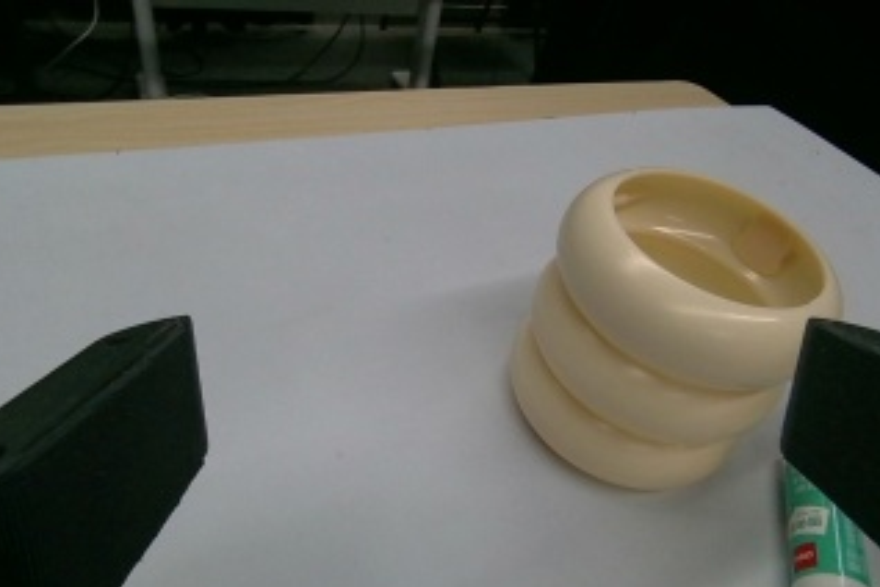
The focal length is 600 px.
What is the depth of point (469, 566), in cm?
21.3
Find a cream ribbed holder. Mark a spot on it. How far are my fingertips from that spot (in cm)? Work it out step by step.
Where the fingertips would meet: at (507, 343), depth ≈ 11.2 cm
Cream ribbed holder: at (695, 311), depth ≈ 18.5 cm
Ahead = object depth - fingertip depth = 18.5 - 11.2 = 7.3 cm
Right of the fingertips ≈ 6.5 cm
Down from the fingertips ≈ -0.9 cm
Total distance = √(ahead² + right² + down²) = √(7.3² + 6.5² + (-0.9)²) = 9.8 cm
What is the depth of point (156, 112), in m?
0.40
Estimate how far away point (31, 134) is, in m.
0.36
